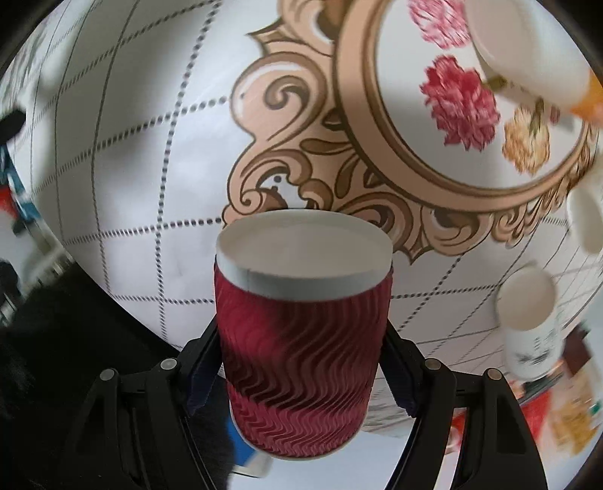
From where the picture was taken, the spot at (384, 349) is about 9.2 cm away.
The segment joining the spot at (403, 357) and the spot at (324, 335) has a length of 3.6 cm.
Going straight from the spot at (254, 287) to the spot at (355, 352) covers 4.2 cm.
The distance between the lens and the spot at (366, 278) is 7.2 cm.
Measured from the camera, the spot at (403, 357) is 7.8 cm away.
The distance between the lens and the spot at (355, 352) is 7.6 cm.
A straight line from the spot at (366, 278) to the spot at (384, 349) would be 4.3 cm long.
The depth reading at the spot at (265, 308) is 7.0 cm.
